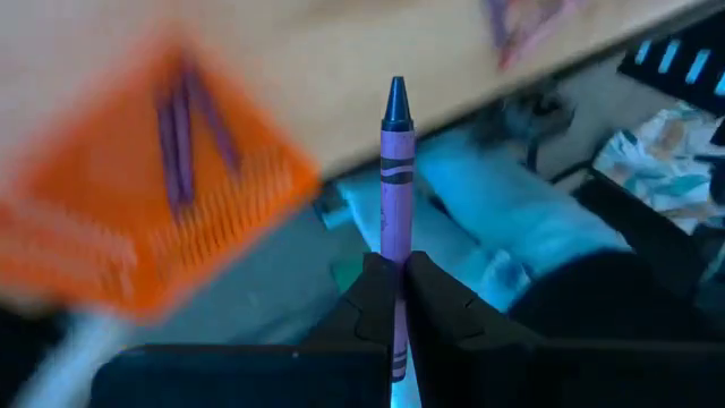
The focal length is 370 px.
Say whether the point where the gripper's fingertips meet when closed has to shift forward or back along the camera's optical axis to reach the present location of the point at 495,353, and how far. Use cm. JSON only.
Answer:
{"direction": "back", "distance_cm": 6.3}

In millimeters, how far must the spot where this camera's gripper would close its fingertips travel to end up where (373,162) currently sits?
210

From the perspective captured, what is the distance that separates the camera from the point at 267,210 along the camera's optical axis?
23.8cm

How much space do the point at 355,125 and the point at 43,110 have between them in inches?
7.32

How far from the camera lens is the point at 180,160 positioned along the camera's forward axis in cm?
23.6

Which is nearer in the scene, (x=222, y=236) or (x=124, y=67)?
(x=124, y=67)

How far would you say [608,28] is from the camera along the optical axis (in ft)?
1.07

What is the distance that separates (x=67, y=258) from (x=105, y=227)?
0.104ft

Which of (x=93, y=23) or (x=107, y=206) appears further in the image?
(x=107, y=206)

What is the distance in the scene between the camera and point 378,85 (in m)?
0.27

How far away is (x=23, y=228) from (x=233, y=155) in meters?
0.13

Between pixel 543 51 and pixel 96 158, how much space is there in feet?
1.12

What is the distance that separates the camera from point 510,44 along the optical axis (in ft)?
0.96

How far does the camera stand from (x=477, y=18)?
10.40 inches

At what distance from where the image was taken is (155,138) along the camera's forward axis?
225 mm

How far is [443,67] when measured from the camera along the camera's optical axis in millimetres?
279

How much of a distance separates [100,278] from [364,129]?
0.21 m

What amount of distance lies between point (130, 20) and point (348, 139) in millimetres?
154

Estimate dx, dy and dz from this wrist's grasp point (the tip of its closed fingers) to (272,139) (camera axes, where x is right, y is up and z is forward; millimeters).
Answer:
(-73, 64, 139)

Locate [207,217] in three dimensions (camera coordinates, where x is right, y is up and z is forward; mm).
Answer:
(-111, -7, 259)

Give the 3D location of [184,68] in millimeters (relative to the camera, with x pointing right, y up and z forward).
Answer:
(-103, 79, 207)

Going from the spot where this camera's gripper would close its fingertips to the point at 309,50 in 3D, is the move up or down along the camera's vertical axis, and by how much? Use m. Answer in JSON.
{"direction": "up", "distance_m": 0.117}

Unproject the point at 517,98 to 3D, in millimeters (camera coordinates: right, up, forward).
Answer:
(134, 96, 323)

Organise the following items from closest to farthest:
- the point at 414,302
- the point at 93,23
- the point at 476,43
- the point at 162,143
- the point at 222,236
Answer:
the point at 414,302
the point at 93,23
the point at 162,143
the point at 222,236
the point at 476,43

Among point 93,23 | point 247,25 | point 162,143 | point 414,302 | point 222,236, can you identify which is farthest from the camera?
point 222,236

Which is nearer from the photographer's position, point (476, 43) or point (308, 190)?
point (308, 190)

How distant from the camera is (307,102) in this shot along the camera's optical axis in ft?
0.83
